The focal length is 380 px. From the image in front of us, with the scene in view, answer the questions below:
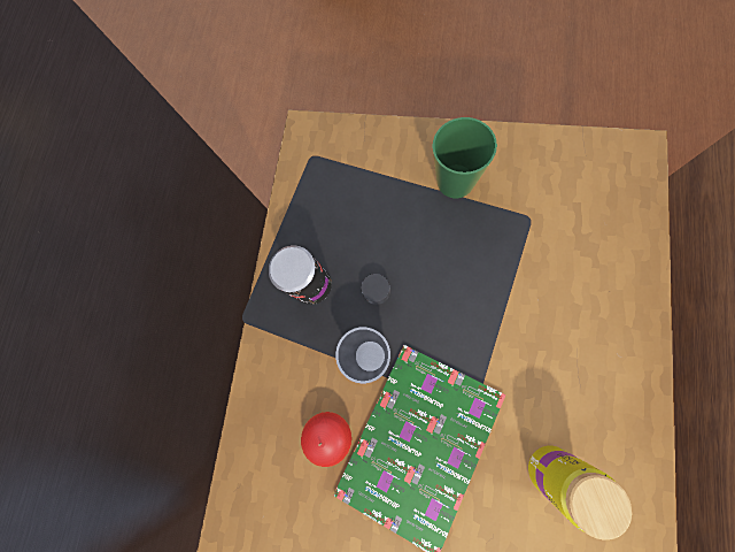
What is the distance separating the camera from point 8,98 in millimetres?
490

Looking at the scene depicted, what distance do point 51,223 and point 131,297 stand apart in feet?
0.691

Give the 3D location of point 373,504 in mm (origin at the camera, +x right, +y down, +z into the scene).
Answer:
(9, 327, 550)

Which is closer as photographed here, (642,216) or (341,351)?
(341,351)

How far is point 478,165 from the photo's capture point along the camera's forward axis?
618 millimetres

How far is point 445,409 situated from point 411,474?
0.337ft

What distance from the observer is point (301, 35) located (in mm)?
1859

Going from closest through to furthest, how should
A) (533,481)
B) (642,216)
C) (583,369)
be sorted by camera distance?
(533,481), (583,369), (642,216)

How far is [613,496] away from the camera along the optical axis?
1.319 ft

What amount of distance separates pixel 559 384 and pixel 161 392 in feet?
2.654

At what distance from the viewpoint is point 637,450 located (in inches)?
21.17

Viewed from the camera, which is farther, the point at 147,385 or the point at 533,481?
the point at 147,385

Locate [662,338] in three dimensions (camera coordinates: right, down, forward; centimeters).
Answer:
(43.5, 9.2, 56.6)

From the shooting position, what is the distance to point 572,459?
46.7 cm

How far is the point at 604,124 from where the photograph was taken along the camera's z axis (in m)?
1.586

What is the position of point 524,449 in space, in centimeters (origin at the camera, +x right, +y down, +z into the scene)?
(22.7, 25.0, 55.4)

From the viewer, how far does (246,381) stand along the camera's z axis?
0.620 meters

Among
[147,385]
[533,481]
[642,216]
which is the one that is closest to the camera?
[533,481]

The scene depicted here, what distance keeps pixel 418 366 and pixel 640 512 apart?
0.351 m

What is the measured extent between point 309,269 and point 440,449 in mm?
321

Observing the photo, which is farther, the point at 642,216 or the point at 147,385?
the point at 147,385

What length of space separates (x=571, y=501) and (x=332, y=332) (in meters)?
0.377

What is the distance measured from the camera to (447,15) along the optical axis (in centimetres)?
179.1
